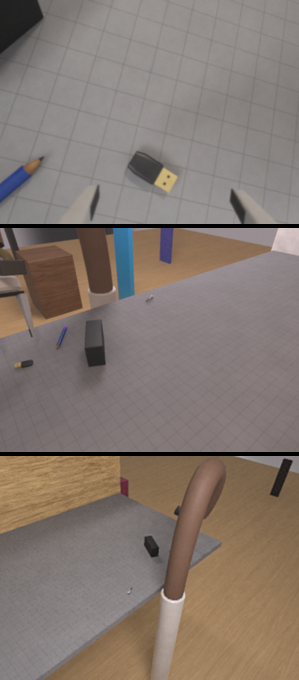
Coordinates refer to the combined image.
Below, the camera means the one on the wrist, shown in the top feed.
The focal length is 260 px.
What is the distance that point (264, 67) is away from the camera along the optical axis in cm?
20.9

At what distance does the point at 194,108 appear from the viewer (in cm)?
19.0

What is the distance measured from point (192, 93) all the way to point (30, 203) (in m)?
0.131

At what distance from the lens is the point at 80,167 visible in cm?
16.6

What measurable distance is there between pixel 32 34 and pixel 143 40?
79mm

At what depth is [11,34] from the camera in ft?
0.532

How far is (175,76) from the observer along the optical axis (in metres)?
0.192

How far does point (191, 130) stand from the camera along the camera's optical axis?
0.610ft

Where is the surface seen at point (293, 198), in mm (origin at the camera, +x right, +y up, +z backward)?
(107, -65, -192)

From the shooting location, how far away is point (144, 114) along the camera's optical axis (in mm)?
181

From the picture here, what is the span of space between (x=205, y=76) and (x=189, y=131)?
4.5cm

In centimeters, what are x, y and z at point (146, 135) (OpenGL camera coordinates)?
(-0.2, -1.6, -17.8)

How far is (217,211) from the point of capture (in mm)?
178

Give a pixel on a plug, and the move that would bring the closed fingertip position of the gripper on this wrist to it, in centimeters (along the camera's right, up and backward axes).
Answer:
[151, 171], offset (-0.6, -0.1, -4.7)

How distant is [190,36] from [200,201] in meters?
0.123
